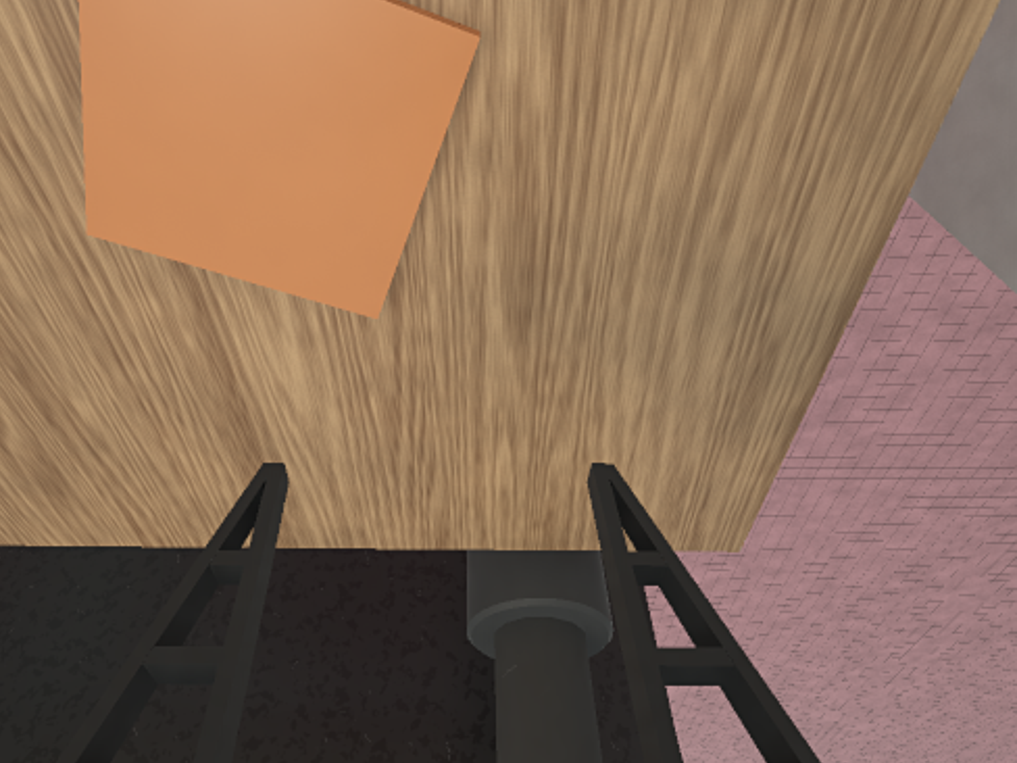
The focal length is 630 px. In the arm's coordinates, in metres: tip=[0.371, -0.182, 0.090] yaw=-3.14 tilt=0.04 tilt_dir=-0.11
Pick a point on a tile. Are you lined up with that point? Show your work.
Tile: pixel (253, 105)
Where the gripper would land: (451, 218)
Gap right in the picture ≈ -0.061 m
Gap up in the picture ≈ 0.040 m
Picture right, in the arm's axes = (cos(yaw), sin(yaw)) = (cos(-3.14), sin(-3.14)) = (-1.000, -0.002)
Picture up, in the arm's axes = (-sin(yaw), cos(yaw)) = (0.002, -1.000)
Move = gap right * picture right + gap up * picture up = -0.061 * (-1.000, -0.002) + 0.040 * (0.002, -1.000) = (0.061, -0.040) m
New position = tip + move = (0.371, -0.182) + (0.061, -0.040) = (0.432, -0.222) m
Distance to move = sqrt(0.061^2 + (-0.040)^2) = 0.073 m
Lined up (within 0.02 m)? 0.073 >= 0.02, so no
